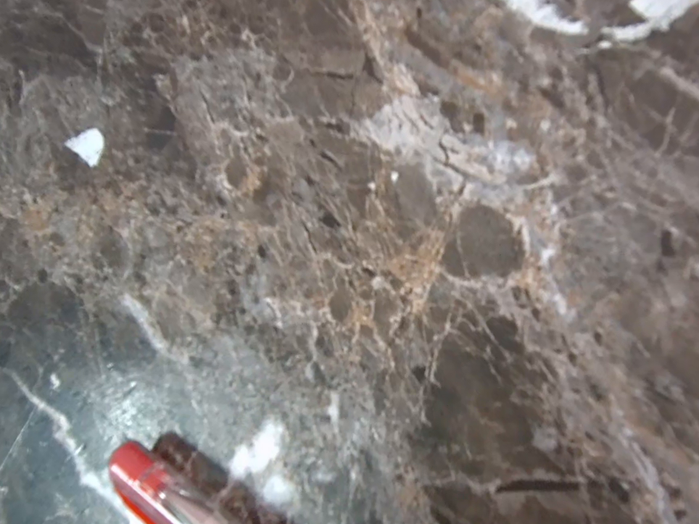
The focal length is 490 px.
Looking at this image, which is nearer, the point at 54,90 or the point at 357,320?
the point at 357,320

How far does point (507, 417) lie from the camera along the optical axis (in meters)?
0.097

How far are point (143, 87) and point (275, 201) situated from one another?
0.046m

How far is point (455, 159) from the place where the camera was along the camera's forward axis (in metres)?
0.110

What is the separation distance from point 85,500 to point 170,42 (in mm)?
108

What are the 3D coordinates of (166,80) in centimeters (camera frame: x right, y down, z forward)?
(-4.4, -4.1, 13.5)

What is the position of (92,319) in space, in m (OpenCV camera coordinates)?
(-0.062, 0.014, 0.130)

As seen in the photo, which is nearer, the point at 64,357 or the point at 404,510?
the point at 404,510

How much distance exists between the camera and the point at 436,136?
4.41 inches

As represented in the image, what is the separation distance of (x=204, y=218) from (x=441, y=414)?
7.2cm

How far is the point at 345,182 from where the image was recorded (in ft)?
0.383

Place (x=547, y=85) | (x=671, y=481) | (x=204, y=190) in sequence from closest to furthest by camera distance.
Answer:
(x=671, y=481) < (x=547, y=85) < (x=204, y=190)

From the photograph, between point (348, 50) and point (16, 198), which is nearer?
point (348, 50)

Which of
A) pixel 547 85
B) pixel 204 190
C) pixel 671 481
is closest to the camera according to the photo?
pixel 671 481

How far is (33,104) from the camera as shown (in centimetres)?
14.6

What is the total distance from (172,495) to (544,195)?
10.2 centimetres

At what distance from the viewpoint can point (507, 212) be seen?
0.104 m

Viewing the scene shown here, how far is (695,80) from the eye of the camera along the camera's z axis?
0.098 m

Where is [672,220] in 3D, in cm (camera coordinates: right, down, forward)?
(6.7, -0.8, 9.4)

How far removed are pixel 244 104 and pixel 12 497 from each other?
0.354ft

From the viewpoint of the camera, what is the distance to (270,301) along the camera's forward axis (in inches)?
4.62

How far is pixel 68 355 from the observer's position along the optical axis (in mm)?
131

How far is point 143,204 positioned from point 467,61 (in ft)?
0.277
